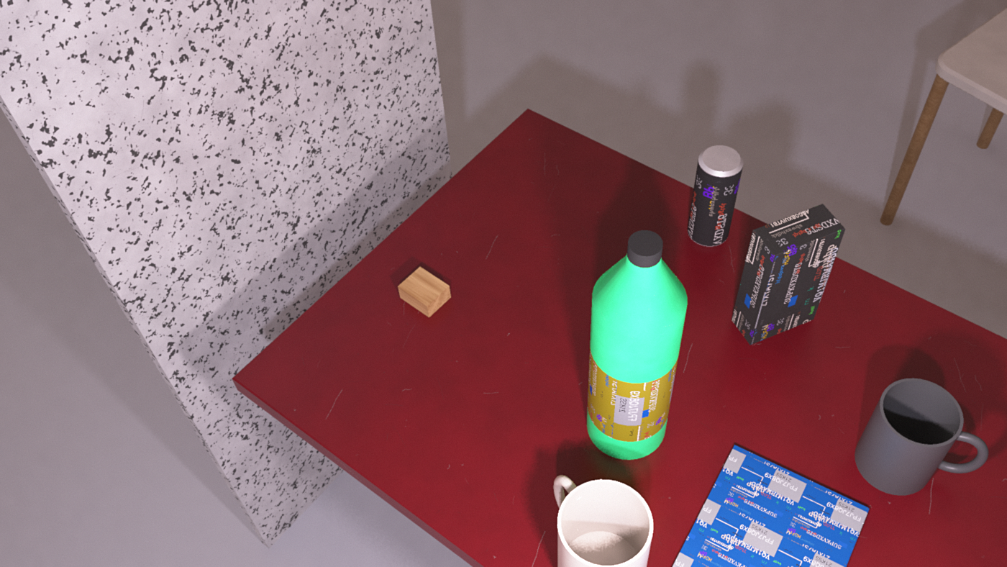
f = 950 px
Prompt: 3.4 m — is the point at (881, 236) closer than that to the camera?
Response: Yep

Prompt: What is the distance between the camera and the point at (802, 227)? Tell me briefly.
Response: 1.021 m or so.

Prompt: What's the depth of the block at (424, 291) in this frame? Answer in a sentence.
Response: I'd say 1.171 m.

